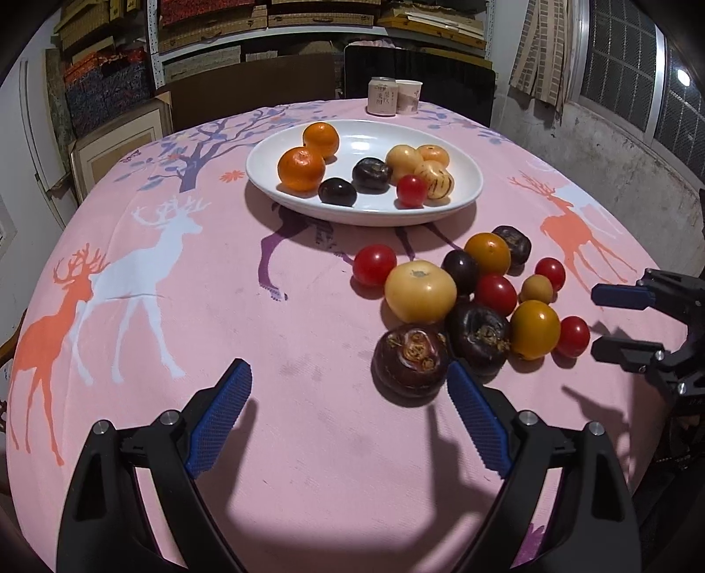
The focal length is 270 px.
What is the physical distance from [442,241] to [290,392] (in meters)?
0.17

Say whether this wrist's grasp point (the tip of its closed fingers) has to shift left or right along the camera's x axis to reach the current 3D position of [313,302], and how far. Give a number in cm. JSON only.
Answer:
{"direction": "left", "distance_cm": 2.3}

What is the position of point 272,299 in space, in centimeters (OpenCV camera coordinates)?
(-5.1, 0.6, 17.8)

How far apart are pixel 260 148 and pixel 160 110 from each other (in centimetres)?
117.6

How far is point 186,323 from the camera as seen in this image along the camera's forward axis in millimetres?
159

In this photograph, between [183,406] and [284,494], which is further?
[183,406]

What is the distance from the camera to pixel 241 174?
0.30 metres

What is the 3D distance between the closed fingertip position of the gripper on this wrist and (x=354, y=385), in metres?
0.02

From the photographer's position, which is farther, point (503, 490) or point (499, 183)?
point (499, 183)

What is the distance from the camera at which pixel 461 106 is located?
1265 millimetres

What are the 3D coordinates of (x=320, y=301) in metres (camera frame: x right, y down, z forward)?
(-0.018, 0.007, 0.178)

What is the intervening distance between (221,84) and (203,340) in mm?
1365

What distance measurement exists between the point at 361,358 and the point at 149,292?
17.0 cm

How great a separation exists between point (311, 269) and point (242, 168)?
0.697 feet

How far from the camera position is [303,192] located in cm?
24.8

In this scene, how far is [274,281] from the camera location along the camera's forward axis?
0.19 meters

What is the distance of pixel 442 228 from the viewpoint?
0.769 ft

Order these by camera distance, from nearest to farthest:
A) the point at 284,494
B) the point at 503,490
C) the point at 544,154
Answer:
the point at 503,490
the point at 284,494
the point at 544,154

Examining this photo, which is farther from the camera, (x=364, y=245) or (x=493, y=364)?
(x=364, y=245)

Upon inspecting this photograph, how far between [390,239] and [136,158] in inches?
22.78

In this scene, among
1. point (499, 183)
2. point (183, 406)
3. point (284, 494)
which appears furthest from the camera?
point (499, 183)

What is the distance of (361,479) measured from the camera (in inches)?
4.22

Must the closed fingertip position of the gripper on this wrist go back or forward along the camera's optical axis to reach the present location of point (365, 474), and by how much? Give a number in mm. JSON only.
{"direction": "back", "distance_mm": 22}

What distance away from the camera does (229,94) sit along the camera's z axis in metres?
0.96

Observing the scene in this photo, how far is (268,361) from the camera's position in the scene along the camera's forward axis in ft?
0.48

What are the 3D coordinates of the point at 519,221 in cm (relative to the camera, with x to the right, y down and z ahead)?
(19.2, -7.8, 25.4)

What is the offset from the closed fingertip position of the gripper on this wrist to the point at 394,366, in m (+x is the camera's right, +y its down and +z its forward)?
(0.023, 0.003, 0.000)
